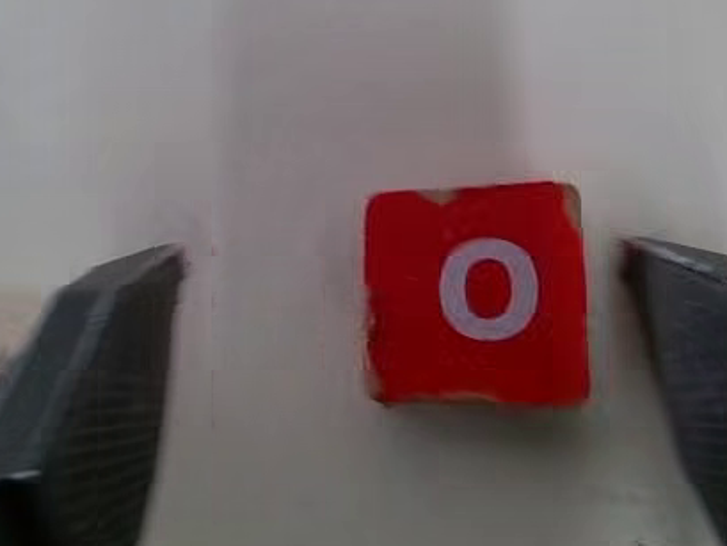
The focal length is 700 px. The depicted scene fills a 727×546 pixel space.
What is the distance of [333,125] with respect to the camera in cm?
11.4

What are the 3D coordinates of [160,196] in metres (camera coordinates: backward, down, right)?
(-0.118, -0.013, -0.035)

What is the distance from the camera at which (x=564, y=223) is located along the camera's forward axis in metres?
0.093

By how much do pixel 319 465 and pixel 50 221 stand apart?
0.063m

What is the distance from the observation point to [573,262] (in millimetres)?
92

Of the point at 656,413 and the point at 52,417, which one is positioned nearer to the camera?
the point at 52,417

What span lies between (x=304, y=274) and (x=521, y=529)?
0.048 meters

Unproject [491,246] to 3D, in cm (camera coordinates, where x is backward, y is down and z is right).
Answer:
(-9.5, -0.4, 1.7)

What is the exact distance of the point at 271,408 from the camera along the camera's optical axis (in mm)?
108

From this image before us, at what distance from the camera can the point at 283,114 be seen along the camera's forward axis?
11.6cm

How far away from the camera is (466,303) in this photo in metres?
0.094

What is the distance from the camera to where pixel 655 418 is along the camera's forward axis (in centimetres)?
9.9

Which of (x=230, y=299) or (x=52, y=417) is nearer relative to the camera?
(x=52, y=417)

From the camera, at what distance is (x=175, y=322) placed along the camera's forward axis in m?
0.102

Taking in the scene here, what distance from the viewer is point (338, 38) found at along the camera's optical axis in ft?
0.379

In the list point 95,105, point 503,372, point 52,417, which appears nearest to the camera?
point 52,417

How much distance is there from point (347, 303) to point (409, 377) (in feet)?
0.063

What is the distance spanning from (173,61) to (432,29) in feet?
0.151

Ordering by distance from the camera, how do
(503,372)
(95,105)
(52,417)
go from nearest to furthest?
(52,417)
(503,372)
(95,105)

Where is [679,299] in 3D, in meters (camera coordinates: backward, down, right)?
(-0.085, 0.003, 0.037)

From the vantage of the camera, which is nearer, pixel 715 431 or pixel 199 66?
pixel 715 431

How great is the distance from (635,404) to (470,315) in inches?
1.06

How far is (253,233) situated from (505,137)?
43 mm
